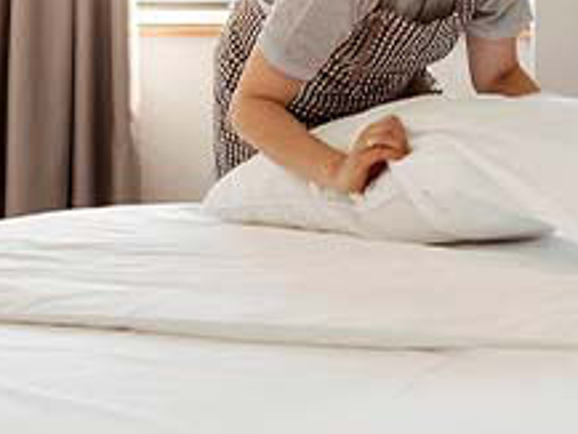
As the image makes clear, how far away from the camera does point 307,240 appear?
1.48 metres

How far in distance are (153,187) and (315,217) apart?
2.21 metres

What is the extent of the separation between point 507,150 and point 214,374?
1.56 ft

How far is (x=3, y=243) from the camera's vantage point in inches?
56.8

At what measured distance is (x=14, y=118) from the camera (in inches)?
141

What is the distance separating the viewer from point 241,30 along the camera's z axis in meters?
2.17

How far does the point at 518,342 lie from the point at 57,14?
8.89ft

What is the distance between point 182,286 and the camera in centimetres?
121

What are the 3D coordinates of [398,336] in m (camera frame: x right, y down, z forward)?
(0.08, 0.09, 1.05)

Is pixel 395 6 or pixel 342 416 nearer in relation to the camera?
pixel 342 416

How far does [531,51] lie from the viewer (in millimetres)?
3391

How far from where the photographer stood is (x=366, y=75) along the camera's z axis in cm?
190

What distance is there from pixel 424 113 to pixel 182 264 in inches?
12.8

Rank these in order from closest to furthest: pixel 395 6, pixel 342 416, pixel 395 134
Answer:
pixel 342 416 → pixel 395 134 → pixel 395 6

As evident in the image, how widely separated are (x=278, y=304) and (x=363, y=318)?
7cm

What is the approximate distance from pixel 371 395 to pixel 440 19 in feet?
3.35

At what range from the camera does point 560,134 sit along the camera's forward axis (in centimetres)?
137

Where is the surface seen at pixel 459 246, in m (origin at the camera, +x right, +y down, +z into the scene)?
(0.17, 0.03, 1.45)

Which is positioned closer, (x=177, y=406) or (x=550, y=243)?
(x=177, y=406)

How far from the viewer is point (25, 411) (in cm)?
94

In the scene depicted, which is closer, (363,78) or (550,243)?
(550,243)

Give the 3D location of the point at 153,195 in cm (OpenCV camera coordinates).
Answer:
(-34, -6, 374)

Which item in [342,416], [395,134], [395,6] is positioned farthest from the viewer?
[395,6]
